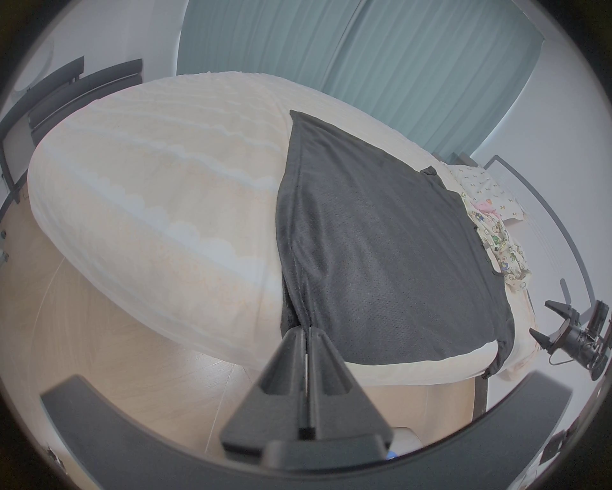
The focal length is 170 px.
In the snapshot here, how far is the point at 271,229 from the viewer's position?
0.122 metres

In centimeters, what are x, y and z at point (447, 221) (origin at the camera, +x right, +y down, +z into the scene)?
(28.5, -4.7, 26.7)

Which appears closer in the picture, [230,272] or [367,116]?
[230,272]

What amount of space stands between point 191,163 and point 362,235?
0.582 ft

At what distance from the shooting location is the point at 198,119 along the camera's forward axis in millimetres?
187

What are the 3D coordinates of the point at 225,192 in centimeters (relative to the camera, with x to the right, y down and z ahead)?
(-6.6, -4.4, 12.7)

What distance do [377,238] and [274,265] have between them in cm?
10.0

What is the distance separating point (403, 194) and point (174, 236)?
0.303m

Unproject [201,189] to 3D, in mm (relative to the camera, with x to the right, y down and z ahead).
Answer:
(-86, -47, 120)

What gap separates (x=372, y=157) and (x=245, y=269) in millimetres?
313

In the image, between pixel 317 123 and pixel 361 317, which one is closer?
pixel 361 317

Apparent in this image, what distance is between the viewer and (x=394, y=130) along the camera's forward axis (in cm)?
99.1

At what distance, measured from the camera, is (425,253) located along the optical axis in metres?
0.174

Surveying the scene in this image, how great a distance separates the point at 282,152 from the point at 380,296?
0.192m

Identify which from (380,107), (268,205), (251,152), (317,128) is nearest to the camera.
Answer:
(268,205)

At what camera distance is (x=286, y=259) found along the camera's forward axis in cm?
10.9

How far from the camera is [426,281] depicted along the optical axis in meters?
0.148

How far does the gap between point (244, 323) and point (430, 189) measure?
0.469m

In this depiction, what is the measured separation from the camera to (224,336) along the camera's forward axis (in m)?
0.097

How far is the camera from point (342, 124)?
0.409m

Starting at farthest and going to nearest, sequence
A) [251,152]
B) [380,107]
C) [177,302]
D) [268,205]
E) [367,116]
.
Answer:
1. [380,107]
2. [367,116]
3. [251,152]
4. [268,205]
5. [177,302]

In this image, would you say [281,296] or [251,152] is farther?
[251,152]

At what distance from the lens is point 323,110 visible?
451 millimetres
